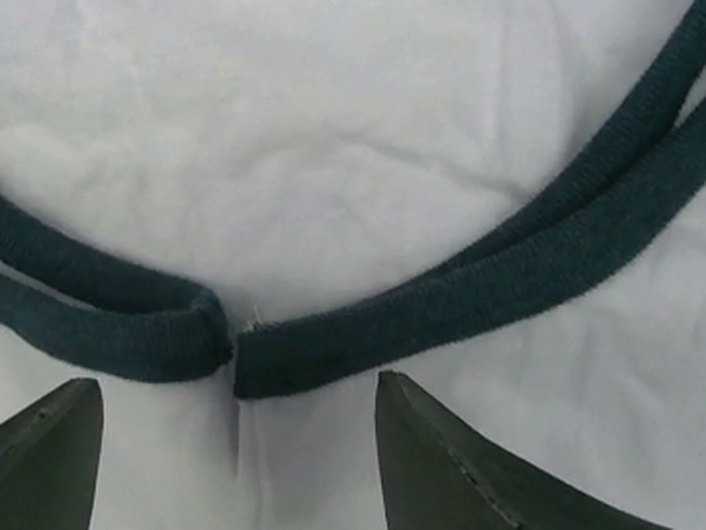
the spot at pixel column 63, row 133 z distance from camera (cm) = 19.8
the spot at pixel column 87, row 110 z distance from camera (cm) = 19.7
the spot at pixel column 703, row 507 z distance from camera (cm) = 18.7
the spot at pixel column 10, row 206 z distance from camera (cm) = 19.4
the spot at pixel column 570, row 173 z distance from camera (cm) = 18.0
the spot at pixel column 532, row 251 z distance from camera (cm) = 17.5
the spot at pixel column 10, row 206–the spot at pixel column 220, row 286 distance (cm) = 5.9
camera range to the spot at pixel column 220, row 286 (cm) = 19.5
